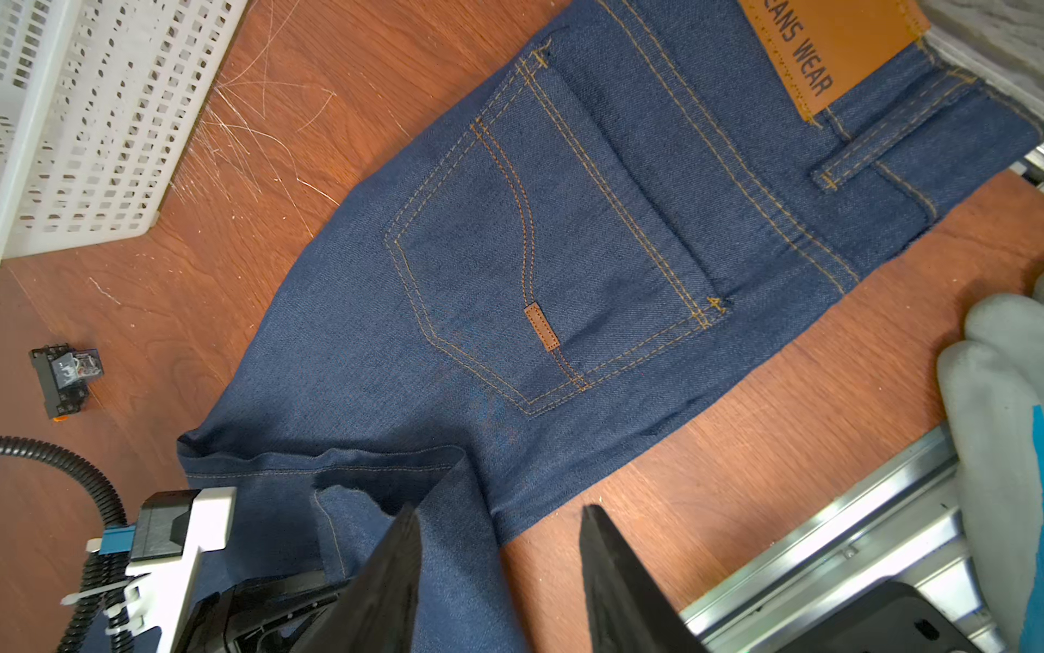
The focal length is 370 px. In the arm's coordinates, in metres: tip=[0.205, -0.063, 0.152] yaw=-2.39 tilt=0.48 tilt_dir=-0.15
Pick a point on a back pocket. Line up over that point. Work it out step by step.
Back pocket: pixel (537, 271)
Where the gripper would land: (564, 389)
Offset right in the image: about -0.017 m
Offset up in the image: about 0.065 m
Image right, in the arm's axes = (cos(yaw), sin(yaw)) = (cos(-2.39), sin(-2.39)) = (-0.731, -0.683)
Image up, in the arm's axes = (-sin(yaw), cos(yaw)) = (0.683, -0.731)
Move = offset right * image right + offset up * image up = -0.017 * (-0.731, -0.683) + 0.065 * (0.683, -0.731) = (0.057, -0.036) m
Target = tip + move = (0.205, -0.063) + (0.057, -0.036) = (0.262, -0.099) m
Distance to move = sqrt(0.057^2 + (-0.036)^2) = 0.067 m
Lined up before moving (within 0.02 m)? 0.067 >= 0.02, so no
